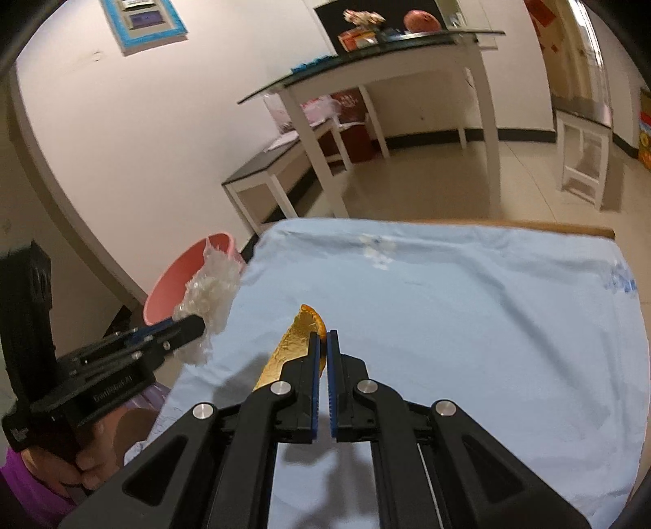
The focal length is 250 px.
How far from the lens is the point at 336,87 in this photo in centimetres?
59.5

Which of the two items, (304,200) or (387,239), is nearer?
(387,239)

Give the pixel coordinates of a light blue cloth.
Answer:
[468,305]

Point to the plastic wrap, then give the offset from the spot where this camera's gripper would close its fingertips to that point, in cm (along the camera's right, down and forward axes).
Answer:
[211,293], offset (-8.9, -2.3, 5.2)

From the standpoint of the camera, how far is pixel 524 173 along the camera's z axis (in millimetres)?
1005

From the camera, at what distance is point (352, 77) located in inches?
21.83

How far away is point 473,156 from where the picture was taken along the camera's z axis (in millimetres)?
1297

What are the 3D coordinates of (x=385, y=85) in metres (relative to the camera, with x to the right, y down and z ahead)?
(0.441, -1.366, 1.373)

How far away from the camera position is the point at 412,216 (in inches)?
43.94

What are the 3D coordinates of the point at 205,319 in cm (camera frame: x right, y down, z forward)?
(-9.3, 3.4, 18.0)

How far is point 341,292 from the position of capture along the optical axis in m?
0.28

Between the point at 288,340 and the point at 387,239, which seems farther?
the point at 387,239

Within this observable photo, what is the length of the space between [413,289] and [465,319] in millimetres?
62

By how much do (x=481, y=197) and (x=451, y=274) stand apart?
109.6cm

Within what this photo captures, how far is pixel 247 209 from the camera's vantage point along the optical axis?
4.107 ft

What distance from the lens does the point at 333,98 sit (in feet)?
4.75

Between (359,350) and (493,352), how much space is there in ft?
0.39

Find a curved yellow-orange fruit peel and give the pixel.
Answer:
(291, 350)

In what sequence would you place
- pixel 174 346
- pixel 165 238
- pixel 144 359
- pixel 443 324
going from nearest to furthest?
pixel 144 359
pixel 174 346
pixel 443 324
pixel 165 238

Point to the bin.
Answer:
(183, 280)

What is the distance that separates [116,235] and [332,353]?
998 millimetres
